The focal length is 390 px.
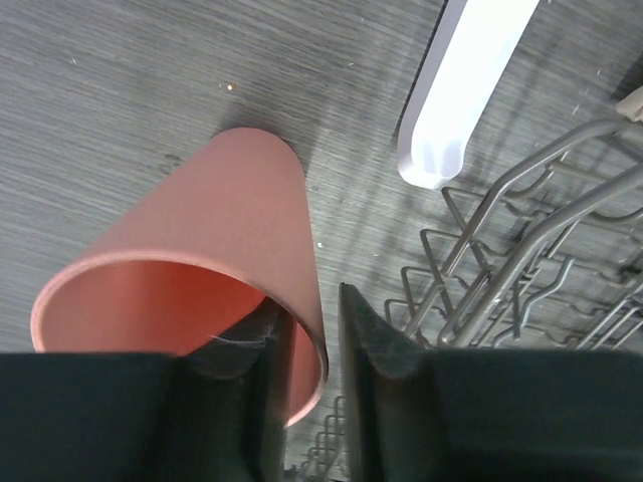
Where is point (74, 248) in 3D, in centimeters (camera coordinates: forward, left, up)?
(25.2, 15.9, -0.4)

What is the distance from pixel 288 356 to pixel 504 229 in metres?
0.180

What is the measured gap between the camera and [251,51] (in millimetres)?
184

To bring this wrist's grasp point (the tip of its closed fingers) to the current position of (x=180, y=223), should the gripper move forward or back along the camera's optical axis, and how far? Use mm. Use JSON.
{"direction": "back", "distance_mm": 45}

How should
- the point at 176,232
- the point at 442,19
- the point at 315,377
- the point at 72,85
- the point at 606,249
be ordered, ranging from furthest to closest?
the point at 606,249 → the point at 72,85 → the point at 442,19 → the point at 315,377 → the point at 176,232

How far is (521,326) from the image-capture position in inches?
11.14

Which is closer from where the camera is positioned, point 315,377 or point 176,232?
point 176,232

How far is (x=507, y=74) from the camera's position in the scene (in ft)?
0.613

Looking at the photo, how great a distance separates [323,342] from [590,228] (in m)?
0.209

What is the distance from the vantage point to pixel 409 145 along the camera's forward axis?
18.5 centimetres

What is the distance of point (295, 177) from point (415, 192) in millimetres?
77

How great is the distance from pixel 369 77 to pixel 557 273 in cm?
18.0

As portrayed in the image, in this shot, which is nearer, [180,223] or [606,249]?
[180,223]

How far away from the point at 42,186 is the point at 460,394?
26.4 cm

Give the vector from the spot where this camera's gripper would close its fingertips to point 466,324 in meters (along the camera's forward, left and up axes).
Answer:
(-0.001, -0.057, -0.014)

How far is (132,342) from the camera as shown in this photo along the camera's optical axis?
5.45 inches

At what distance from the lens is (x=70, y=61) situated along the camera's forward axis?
0.187 metres

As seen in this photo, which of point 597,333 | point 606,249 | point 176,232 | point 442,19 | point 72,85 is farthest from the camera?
point 597,333

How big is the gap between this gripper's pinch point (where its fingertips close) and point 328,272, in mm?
110

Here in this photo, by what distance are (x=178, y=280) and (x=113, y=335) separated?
0.041 metres

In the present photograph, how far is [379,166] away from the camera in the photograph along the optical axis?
21.6 centimetres

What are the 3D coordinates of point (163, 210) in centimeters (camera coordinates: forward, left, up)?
(11.1, 4.5, 0.9)

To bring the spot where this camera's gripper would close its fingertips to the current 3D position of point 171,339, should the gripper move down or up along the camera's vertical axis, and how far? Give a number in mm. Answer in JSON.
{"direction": "down", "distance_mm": 21}

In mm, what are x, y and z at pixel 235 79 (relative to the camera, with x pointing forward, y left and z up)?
(191, 42, 79)

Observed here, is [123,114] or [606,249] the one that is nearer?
[123,114]

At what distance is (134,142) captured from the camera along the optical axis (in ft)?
0.688

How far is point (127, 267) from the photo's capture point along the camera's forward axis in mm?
144
